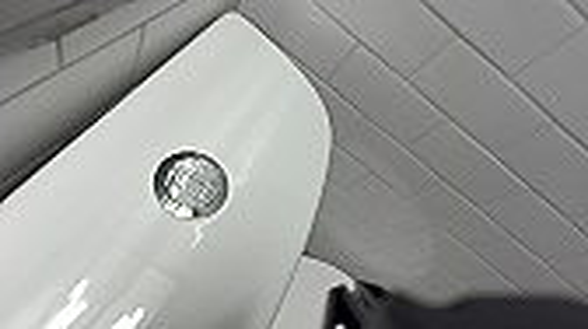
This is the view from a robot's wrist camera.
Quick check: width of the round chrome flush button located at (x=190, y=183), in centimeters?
5.3cm.

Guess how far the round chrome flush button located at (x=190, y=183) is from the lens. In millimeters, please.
247mm.

